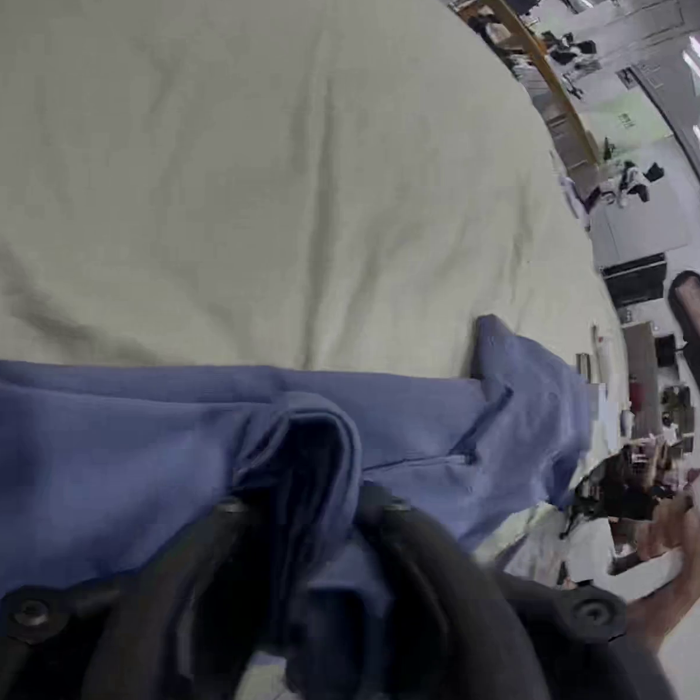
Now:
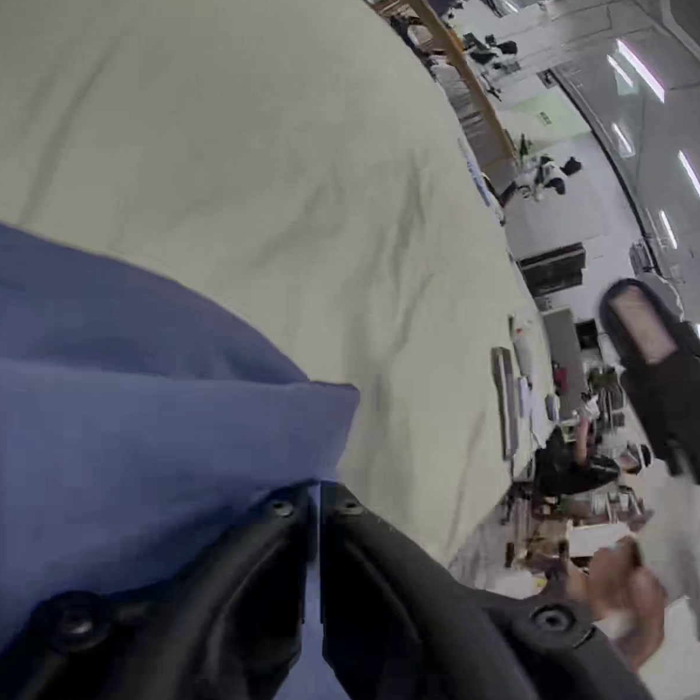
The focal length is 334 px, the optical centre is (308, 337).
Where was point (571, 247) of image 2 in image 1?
[654, 257]
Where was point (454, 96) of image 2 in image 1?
[536, 96]
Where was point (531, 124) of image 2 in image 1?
[614, 126]
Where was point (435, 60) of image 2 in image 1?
[516, 60]
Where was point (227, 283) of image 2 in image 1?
[429, 286]
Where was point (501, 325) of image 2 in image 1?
[586, 333]
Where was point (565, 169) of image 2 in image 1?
[648, 175]
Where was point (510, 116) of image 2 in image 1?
[593, 118]
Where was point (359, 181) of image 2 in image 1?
[489, 208]
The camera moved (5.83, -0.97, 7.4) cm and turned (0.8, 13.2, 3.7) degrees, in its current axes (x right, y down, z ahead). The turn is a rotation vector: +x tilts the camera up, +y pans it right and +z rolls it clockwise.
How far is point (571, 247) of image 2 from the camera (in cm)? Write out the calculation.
Match in image 1: (654, 257)
Lens distortion: too large to triangulate
Depth ≈ 400.0 cm
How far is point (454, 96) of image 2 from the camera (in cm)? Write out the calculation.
Match in image 1: (536, 96)
Lens distortion: too large to triangulate
Depth ≈ 350.5 cm
